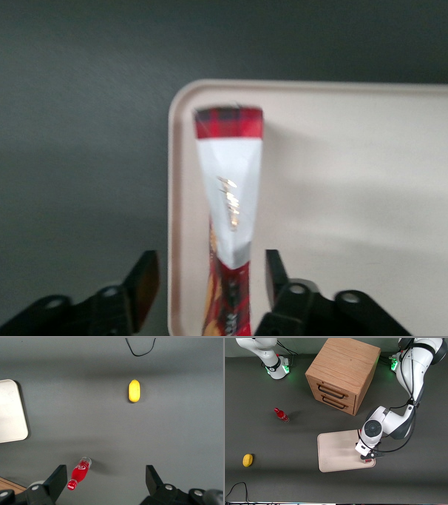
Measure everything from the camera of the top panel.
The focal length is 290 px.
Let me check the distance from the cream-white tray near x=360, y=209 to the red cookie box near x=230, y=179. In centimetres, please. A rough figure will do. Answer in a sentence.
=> Measured in 3D, the distance from the cream-white tray near x=360, y=209 to the red cookie box near x=230, y=179 is 17 cm.
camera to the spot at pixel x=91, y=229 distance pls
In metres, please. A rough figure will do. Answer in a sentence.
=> The spot at pixel x=91, y=229 sits 0.29 m from the camera.
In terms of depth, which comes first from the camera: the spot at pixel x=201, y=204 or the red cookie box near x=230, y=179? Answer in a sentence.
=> In the depth comparison of the spot at pixel x=201, y=204 and the red cookie box near x=230, y=179, the closer one is the red cookie box near x=230, y=179.
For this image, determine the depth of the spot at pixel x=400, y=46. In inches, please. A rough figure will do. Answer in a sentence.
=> The spot at pixel x=400, y=46 appears at a camera distance of 10 in.
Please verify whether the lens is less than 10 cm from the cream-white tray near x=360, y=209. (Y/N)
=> N
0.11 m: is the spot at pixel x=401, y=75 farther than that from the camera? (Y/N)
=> Y
